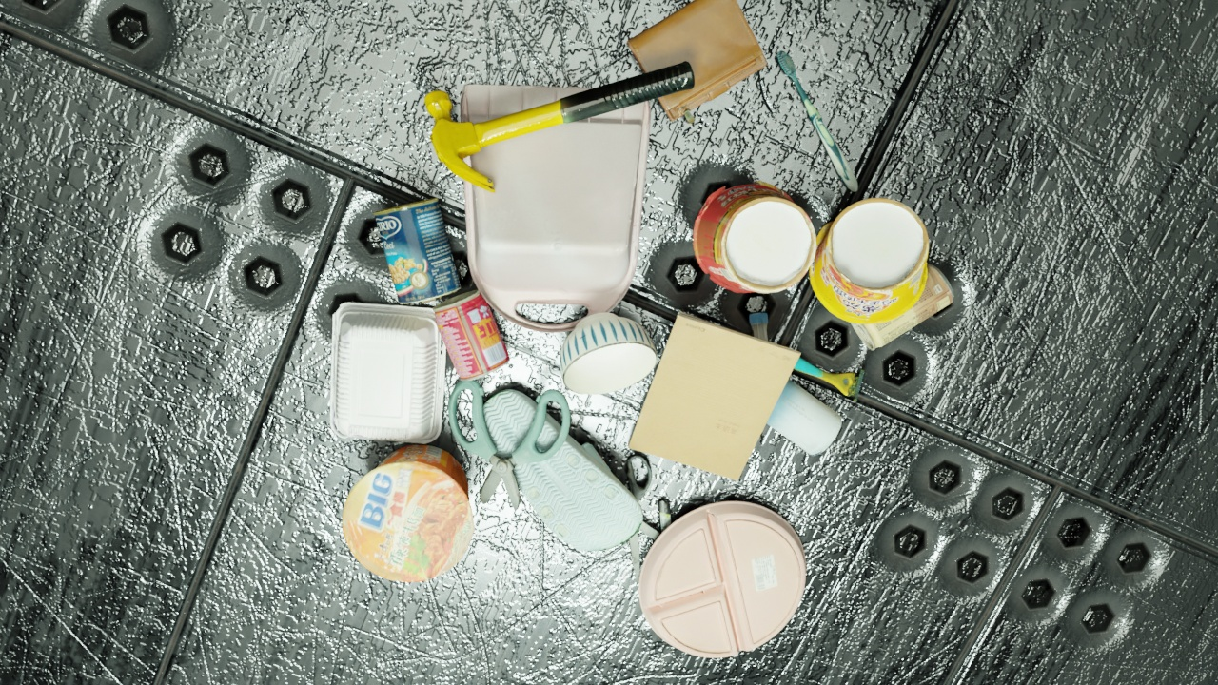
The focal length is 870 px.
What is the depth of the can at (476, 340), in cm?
104.4
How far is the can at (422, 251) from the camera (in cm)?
101.4
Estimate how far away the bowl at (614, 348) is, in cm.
104.8
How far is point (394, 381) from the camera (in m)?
1.023
